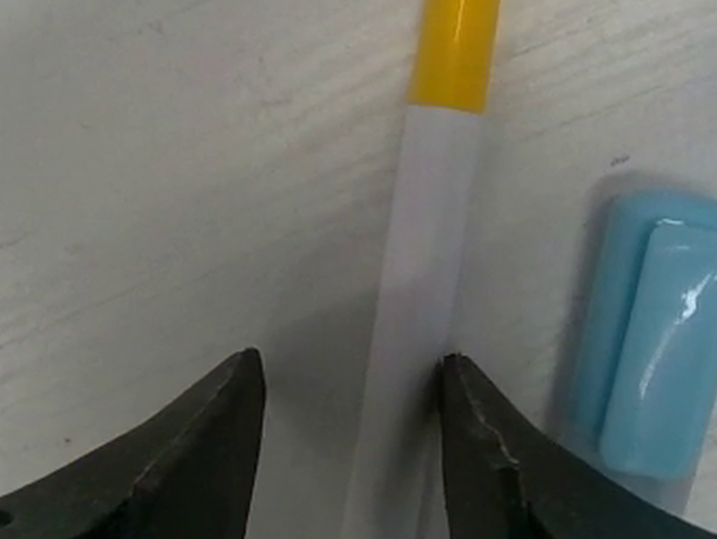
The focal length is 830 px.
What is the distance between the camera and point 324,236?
148 mm

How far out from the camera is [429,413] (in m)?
0.149

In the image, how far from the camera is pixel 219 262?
0.495 feet

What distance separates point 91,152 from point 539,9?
0.083 metres

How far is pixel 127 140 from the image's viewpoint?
0.150 metres

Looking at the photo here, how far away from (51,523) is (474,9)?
9.9 cm

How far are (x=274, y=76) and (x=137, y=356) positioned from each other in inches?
2.26

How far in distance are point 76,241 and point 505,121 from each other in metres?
0.081

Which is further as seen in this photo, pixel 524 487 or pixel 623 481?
pixel 623 481

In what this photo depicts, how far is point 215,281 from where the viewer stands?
0.151 meters

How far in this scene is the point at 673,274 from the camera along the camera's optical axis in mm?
128

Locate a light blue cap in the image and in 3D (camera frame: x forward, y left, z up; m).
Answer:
(659, 327), at (0.129, -0.048, -0.009)

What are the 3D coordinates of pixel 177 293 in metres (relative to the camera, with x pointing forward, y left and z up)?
(0.153, 0.033, -0.004)

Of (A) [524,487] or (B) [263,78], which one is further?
(B) [263,78]

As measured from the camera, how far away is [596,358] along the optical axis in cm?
13.3

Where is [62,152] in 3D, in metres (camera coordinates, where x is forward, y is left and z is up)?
(0.151, 0.054, 0.021)

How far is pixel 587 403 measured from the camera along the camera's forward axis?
135 mm

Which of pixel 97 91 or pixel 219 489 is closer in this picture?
pixel 219 489
